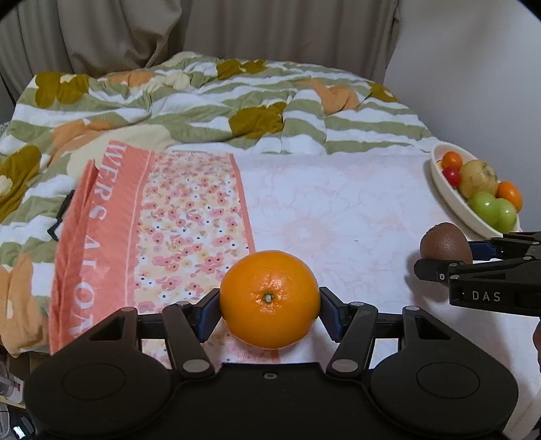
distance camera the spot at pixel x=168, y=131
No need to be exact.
Maybe 22 in.
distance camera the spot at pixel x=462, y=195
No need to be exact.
Maybe 12 in.
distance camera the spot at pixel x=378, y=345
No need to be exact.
Maybe 7 in.
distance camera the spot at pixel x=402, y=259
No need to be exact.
Maybe 9 in.
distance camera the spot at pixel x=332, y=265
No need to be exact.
Maybe 9 in.
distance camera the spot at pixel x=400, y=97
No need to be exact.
Maybe 42 in.
